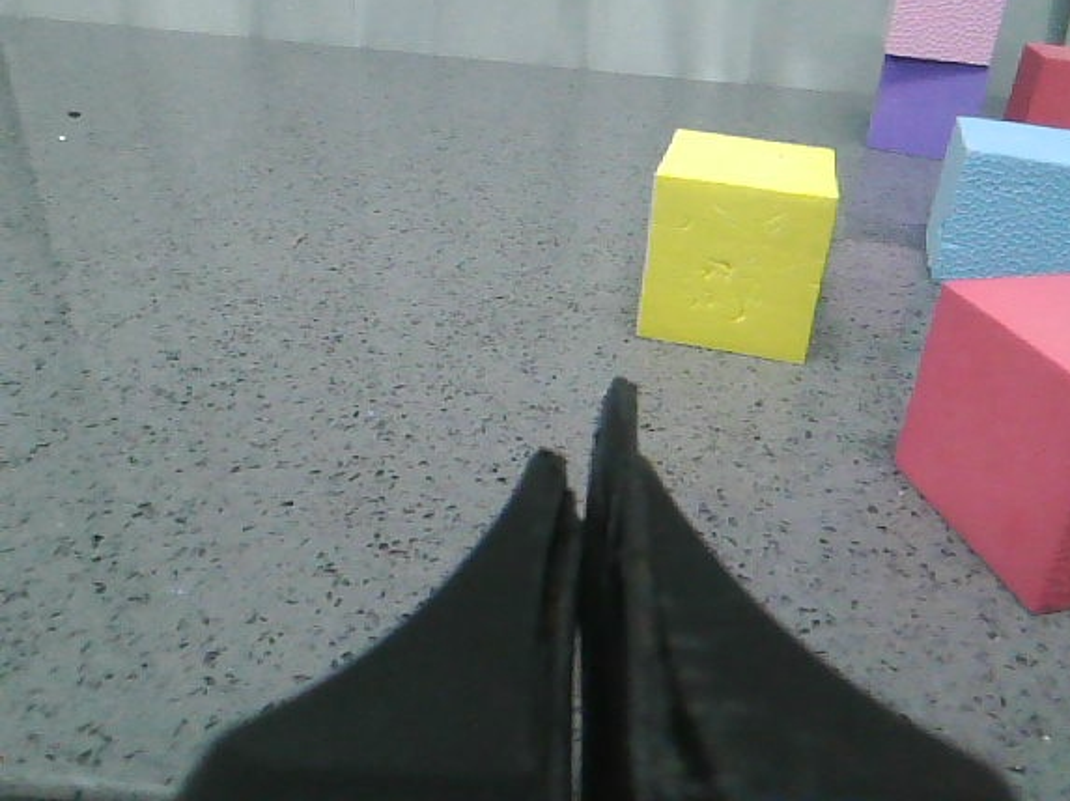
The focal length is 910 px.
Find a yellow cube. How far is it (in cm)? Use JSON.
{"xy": [738, 241], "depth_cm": 30.5}
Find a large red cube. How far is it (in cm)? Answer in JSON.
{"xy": [1063, 434], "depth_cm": 20.7}
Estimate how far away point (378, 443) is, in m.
0.258
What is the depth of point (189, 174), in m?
0.444
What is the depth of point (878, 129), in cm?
57.7
